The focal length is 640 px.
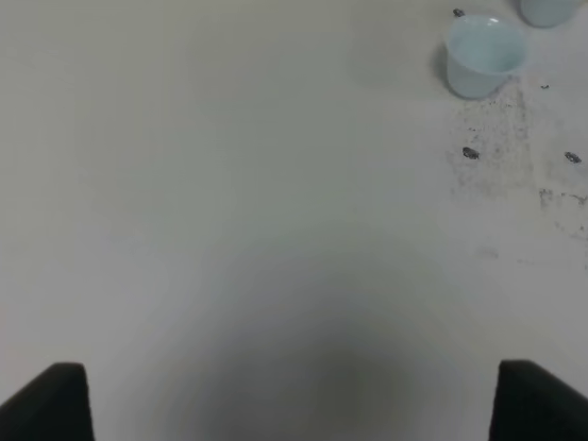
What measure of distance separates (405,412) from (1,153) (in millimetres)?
293

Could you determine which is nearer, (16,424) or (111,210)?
(16,424)

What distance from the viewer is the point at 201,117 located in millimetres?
443

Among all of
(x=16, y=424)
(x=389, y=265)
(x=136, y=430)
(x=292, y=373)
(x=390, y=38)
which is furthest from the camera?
(x=390, y=38)

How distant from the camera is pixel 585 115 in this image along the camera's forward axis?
0.474m

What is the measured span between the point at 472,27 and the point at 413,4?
8.2 centimetres

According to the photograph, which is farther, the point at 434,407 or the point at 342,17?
the point at 342,17

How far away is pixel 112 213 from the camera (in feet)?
1.296

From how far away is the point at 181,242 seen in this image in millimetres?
388

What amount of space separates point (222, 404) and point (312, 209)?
5.30 inches

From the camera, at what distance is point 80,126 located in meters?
0.429

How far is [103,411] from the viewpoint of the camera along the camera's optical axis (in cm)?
33.0

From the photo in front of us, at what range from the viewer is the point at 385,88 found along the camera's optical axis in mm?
473

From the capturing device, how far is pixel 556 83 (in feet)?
1.607

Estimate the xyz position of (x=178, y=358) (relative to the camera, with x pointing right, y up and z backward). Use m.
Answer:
(-0.063, -0.075, -0.349)

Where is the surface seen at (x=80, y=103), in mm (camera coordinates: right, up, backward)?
(-145, 80, -440)

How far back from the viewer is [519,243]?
407 mm

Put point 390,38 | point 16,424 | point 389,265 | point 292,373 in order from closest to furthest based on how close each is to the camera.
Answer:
point 16,424 < point 292,373 < point 389,265 < point 390,38

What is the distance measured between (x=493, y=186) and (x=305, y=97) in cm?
14.3

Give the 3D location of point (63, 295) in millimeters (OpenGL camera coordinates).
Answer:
(-130, -42, -363)

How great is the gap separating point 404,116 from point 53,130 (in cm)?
24.0

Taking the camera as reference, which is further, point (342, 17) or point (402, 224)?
point (342, 17)

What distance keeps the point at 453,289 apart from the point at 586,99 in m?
0.202
